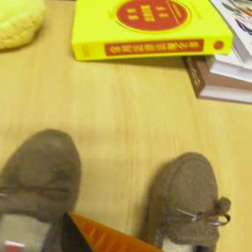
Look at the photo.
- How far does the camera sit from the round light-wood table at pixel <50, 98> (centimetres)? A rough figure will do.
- 40 cm
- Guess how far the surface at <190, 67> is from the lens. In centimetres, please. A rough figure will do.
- 48 cm
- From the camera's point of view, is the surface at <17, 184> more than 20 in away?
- no
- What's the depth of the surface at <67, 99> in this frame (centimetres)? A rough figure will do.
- 40 cm
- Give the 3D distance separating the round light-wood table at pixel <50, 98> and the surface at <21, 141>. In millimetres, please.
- 91 mm
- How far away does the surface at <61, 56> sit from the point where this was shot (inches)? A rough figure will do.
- 18 in
